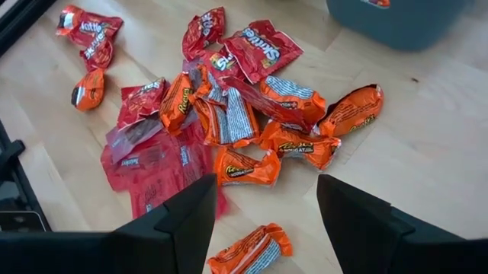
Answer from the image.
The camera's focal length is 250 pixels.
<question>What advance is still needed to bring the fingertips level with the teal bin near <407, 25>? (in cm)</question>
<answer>13.0 cm</answer>
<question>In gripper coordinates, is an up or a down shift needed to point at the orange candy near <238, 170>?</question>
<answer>down</answer>
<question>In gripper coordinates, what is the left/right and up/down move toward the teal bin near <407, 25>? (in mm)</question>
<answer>right: 126 mm, then up: 72 mm</answer>
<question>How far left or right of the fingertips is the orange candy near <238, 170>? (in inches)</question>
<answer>left: 0.7 in</answer>
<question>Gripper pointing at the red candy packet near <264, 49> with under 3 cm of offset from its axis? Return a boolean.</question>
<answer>false</answer>
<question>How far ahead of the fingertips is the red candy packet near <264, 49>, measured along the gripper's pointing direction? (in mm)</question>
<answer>200 mm</answer>
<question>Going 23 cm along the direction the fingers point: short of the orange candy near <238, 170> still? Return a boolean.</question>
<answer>false</answer>
